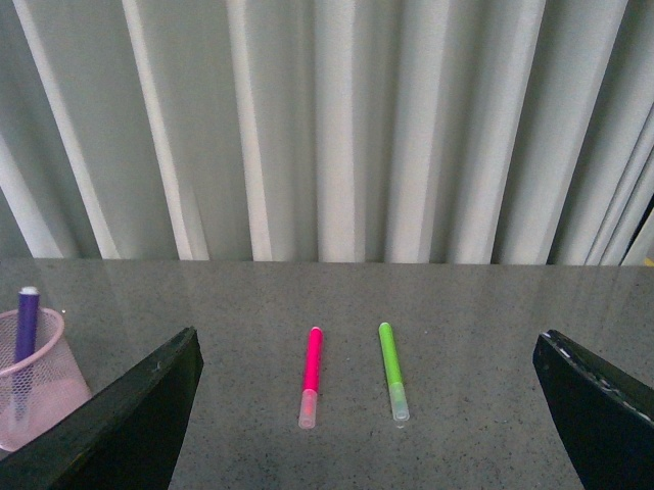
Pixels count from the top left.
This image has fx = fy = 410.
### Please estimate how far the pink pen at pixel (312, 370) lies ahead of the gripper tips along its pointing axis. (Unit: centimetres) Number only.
23.5

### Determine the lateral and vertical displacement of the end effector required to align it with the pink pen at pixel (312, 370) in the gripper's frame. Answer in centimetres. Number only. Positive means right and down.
[-2.5, 25.8]

